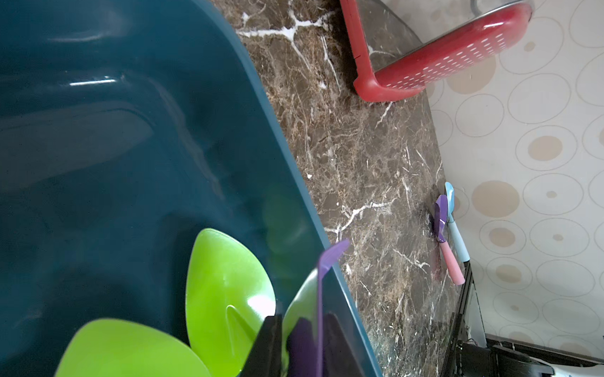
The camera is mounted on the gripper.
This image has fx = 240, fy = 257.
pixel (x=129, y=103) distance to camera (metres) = 0.144
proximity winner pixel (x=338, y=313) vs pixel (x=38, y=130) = pixel (x=38, y=130)
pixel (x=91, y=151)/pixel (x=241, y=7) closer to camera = pixel (x=91, y=151)
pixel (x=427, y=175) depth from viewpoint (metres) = 0.562
